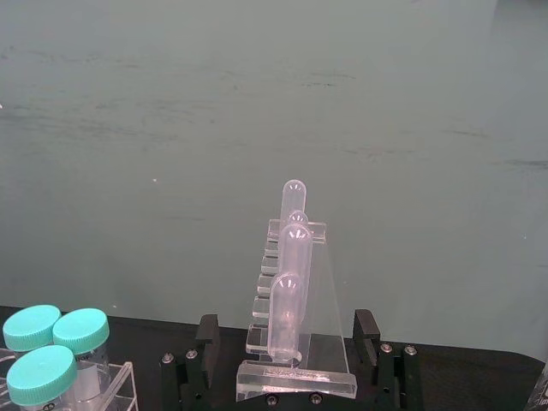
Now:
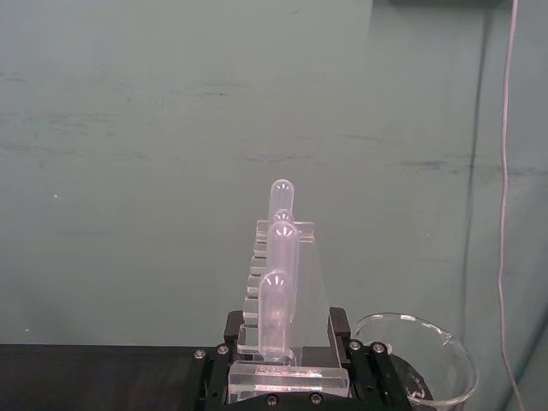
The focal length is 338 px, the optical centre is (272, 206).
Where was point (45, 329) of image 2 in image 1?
[130, 306]
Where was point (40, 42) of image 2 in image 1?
[158, 30]
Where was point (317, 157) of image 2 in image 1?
[417, 153]
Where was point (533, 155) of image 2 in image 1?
out of view
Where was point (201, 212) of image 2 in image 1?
hidden
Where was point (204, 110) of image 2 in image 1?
[309, 100]
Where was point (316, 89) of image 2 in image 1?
[426, 82]
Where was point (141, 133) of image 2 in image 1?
[244, 121]
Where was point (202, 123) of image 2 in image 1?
[305, 114]
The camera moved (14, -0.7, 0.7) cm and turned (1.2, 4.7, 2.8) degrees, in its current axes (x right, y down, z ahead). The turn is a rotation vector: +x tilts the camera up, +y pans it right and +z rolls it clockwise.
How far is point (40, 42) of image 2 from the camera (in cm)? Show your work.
In image 1: (158, 30)
Lens distortion: small
Corrected for the turn = (158, 30) rotated by (-1.2, -4.7, -2.8) degrees = (119, 40)
Shift in x = 119 - 40 = 79 px
Pixels from centre = 119 - 272 = -153 px
Depth = (focal length · move right - pixels from centre · move ahead) / shift = (338 · 14 - (-153) · 0.7) / 79 = (4732 - (-107.1)) / 79 = 4839.1 / 79 = 61.3 cm
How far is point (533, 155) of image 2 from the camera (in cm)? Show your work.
In image 1: out of view, so can't triangulate
Depth by eye ≈ 71.3 cm
